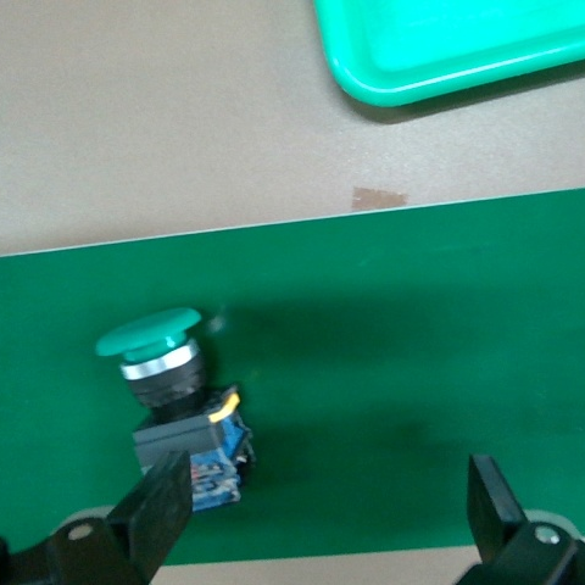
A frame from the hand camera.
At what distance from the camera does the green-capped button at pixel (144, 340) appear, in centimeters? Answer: 17.8 centimeters
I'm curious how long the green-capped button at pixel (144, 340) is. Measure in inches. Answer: 1.6 inches
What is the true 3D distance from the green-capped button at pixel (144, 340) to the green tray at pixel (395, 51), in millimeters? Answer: 186 millimeters
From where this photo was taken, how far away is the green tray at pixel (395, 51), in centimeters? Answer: 24.2 centimeters
